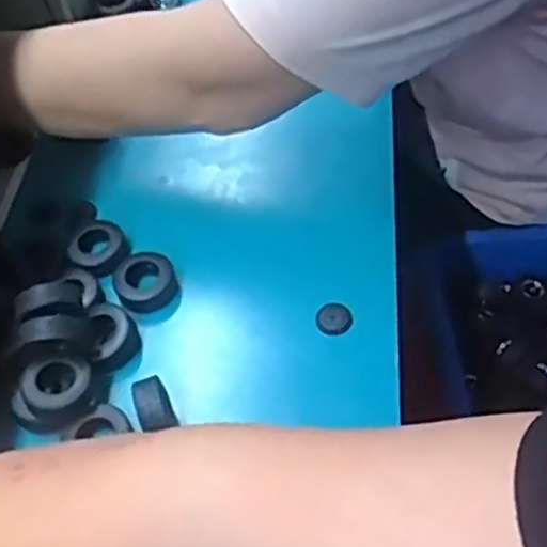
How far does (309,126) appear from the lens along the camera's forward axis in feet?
1.83

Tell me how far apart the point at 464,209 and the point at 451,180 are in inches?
1.38

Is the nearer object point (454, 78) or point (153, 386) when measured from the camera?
point (153, 386)

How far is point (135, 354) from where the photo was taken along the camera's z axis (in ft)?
1.50

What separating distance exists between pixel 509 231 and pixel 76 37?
46.1 centimetres

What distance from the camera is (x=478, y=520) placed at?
0.21 metres

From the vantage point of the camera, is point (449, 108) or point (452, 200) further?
point (452, 200)

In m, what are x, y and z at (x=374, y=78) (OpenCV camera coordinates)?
(0.059, -0.115, 0.446)

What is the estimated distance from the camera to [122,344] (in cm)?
44.9

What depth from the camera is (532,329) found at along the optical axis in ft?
2.35

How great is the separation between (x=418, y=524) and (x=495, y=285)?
0.56 meters

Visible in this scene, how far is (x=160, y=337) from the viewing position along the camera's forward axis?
647 millimetres

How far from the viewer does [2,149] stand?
56.5 cm

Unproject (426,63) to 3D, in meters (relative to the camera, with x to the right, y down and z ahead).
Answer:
(0.091, -0.124, 0.447)

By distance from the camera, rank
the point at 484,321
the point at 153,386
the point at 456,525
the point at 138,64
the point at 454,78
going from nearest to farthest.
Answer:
the point at 456,525 < the point at 153,386 < the point at 138,64 < the point at 454,78 < the point at 484,321

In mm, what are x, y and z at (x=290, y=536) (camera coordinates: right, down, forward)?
(5, 80, 233)

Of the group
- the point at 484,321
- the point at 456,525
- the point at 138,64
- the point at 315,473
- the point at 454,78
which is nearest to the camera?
the point at 456,525

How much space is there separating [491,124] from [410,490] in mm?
460

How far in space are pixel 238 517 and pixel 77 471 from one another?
66 mm

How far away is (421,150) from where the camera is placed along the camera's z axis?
71.3 centimetres

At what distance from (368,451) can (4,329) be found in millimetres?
271

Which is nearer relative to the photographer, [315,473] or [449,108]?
[315,473]

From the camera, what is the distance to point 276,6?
0.41 m
